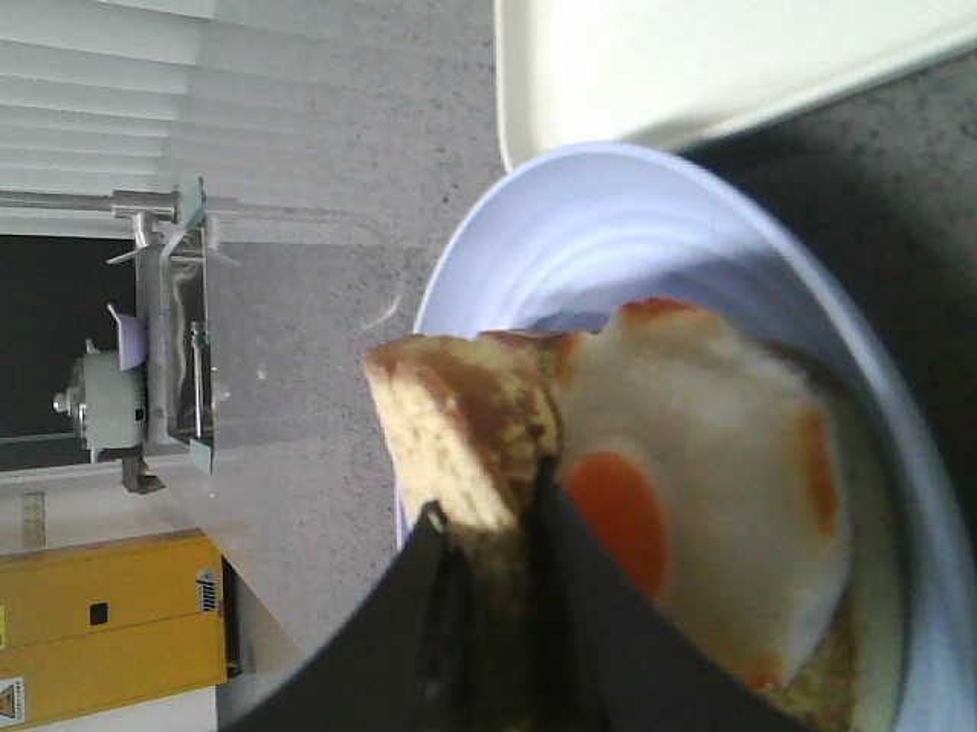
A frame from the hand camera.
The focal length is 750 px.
If the held bread near (460, 436) slid steadily rightward across the picture while the egg near (702, 504) stayed put, would their side-to-side gap shrink at first?

yes

If the arm carries something sideways from the held bread near (460, 436) to the egg near (702, 504), which direction does it move across the picture, right or left?

right

